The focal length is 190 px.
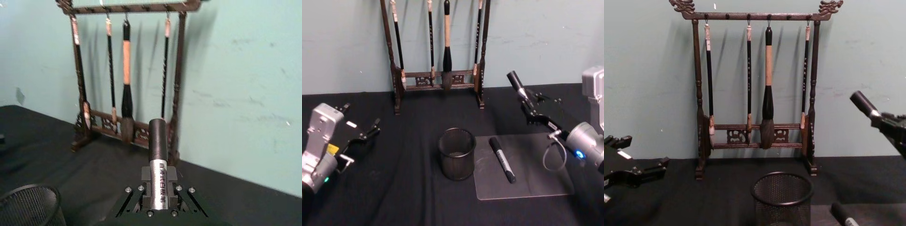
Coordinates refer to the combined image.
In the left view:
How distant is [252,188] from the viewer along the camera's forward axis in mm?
378

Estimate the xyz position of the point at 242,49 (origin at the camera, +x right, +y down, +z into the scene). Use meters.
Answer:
(0.159, -0.109, 0.315)

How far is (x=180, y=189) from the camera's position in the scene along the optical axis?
13.9 cm

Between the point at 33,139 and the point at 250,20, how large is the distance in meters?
0.603

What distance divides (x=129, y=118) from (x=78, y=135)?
181 mm

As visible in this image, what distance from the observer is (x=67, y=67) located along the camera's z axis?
0.557 m

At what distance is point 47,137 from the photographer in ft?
1.806

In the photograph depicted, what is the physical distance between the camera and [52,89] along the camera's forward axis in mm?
632

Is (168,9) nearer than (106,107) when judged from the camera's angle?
Yes

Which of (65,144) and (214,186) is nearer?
(214,186)

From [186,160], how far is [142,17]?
34.0 cm

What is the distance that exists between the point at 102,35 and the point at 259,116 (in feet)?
1.266

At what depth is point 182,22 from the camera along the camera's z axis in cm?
29.9

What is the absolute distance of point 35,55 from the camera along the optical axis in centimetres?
61.2

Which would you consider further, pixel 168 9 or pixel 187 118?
pixel 187 118

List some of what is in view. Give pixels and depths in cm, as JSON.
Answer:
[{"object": "cup", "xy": [28, 204], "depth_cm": 25.4}, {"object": "held marker", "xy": [158, 162], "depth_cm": 15.5}]

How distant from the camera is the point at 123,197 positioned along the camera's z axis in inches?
5.09

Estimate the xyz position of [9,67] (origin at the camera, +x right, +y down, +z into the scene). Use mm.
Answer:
(-550, -179, 719)
